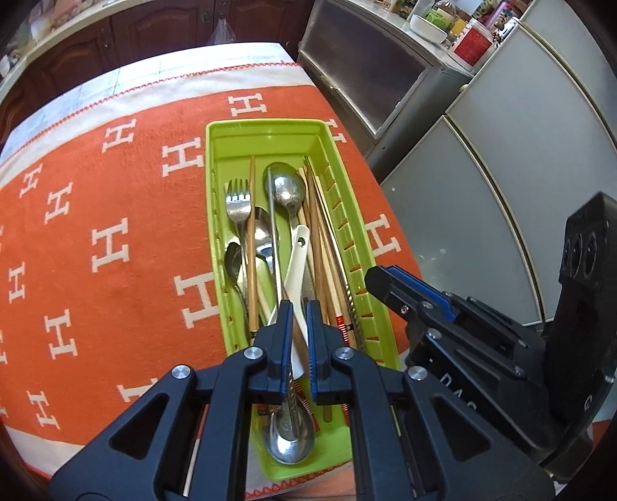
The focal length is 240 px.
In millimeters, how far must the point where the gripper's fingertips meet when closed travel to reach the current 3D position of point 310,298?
65

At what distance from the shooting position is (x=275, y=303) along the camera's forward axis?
0.630 feet

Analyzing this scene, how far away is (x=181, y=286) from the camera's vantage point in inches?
7.09

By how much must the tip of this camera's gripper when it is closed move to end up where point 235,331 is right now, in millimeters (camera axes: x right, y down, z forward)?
(-50, 33, 36)

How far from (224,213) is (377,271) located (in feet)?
0.465

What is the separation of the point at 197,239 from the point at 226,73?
0.278 metres

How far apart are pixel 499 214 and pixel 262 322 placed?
0.530 metres

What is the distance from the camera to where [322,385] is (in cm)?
6.8

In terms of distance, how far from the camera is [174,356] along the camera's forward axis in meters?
0.158

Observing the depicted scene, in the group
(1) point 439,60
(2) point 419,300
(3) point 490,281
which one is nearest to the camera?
(2) point 419,300

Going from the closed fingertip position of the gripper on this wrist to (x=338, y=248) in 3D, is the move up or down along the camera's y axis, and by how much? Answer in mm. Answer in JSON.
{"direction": "up", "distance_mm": 29}

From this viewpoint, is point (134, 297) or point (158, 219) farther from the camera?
point (158, 219)

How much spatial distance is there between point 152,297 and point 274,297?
10.7 cm

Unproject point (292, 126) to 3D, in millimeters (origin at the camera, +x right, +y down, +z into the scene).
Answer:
(-10, -115, 218)

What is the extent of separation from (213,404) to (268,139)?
0.749ft

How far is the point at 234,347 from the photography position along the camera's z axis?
0.470 ft

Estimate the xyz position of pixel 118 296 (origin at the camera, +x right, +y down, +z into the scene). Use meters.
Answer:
(-0.164, 0.049, 0.160)

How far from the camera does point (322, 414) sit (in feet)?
0.539

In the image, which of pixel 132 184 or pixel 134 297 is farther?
pixel 132 184

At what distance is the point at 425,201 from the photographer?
588 millimetres

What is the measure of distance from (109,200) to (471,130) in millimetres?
652

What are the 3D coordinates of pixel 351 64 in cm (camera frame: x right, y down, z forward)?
(16.0, -57.4, 59.7)

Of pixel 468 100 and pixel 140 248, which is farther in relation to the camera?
pixel 468 100

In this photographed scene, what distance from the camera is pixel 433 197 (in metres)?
0.558

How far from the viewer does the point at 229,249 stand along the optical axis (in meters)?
0.181

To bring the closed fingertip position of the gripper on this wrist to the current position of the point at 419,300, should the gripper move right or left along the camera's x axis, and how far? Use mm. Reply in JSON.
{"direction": "right", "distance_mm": 65}

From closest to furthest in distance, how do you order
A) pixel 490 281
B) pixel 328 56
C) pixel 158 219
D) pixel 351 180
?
pixel 158 219
pixel 351 180
pixel 490 281
pixel 328 56
